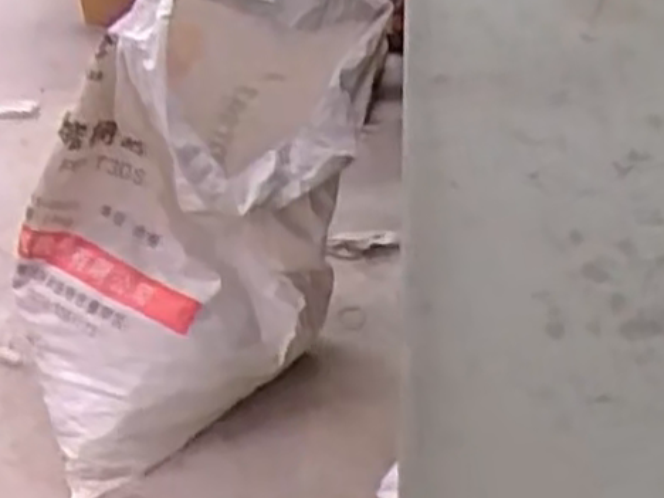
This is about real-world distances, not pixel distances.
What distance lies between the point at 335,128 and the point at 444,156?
0.61 metres

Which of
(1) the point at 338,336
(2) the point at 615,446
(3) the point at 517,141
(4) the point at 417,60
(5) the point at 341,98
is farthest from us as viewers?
(1) the point at 338,336

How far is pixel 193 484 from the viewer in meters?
1.33

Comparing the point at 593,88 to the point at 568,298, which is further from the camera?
the point at 593,88

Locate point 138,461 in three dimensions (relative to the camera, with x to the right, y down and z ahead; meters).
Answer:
(-0.253, 0.278, 1.356)

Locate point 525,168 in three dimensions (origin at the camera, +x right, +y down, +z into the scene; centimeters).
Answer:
(12.2, -5.1, 64.8)

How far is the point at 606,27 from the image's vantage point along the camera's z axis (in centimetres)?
80.1

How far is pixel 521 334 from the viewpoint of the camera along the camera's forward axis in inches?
20.92

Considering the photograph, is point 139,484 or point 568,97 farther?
point 139,484

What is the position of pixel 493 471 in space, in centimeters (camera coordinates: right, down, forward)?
(7.3, 10.1, 46.3)

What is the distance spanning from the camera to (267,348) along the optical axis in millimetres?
1365

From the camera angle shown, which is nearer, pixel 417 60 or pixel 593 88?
pixel 593 88

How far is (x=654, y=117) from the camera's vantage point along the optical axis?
67.8 centimetres

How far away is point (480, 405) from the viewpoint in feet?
1.61

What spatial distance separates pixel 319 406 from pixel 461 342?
871 millimetres

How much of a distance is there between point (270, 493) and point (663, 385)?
2.872 feet

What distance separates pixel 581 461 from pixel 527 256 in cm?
15.7

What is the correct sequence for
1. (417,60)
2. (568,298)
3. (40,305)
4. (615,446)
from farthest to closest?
(40,305), (417,60), (568,298), (615,446)

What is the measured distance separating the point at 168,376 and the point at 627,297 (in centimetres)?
89.9

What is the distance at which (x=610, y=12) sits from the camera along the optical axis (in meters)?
0.79

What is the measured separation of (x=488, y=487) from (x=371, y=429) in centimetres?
86.7

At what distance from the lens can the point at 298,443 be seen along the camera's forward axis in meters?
1.35

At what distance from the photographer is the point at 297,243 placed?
1309 mm
